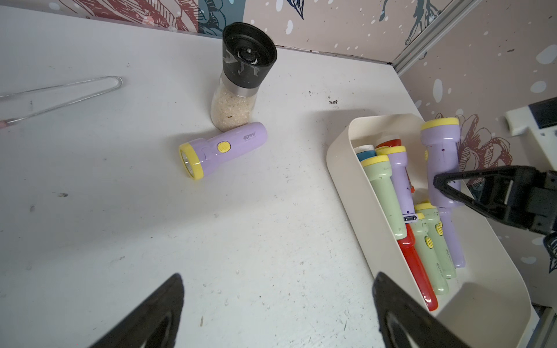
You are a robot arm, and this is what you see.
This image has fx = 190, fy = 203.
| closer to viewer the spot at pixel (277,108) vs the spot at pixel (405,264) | the spot at pixel (405,264) |
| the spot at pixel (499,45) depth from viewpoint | 0.485 m |
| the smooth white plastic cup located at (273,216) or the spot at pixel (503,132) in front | no smooth white plastic cup in view |
